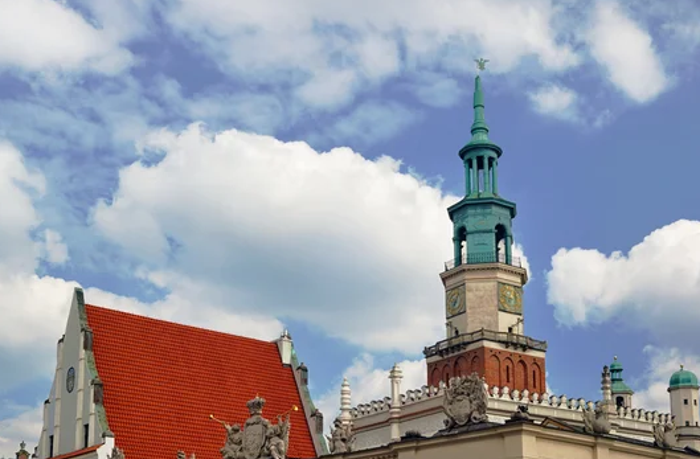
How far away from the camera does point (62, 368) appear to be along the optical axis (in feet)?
168

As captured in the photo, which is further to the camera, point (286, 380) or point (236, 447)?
point (286, 380)

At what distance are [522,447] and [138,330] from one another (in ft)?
100

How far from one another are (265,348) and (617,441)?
105ft

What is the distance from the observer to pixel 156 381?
5046cm

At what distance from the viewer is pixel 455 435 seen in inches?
1091

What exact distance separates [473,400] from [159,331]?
2827cm

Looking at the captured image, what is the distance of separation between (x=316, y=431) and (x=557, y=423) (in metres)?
20.6

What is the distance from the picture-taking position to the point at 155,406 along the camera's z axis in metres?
49.2

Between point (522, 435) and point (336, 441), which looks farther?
point (336, 441)

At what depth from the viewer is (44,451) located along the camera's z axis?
50.9 m

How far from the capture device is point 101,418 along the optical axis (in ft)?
153

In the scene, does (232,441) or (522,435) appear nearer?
(522,435)

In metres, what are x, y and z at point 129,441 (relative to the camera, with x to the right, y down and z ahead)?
(-9.84, 9.44, 46.60)

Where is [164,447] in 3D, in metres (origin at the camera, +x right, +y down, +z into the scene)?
(-8.39, 9.89, 47.37)

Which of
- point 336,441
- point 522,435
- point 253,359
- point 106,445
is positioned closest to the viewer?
point 522,435

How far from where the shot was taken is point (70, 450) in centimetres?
4828

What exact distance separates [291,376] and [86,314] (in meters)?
12.2

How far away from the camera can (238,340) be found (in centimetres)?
5660

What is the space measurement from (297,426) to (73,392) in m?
11.6

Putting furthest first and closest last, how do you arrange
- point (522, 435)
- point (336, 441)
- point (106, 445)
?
point (106, 445) → point (336, 441) → point (522, 435)

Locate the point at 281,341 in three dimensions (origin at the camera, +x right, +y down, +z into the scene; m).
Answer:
(-3.81, 6.23, 57.93)

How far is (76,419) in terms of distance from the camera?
1903 inches
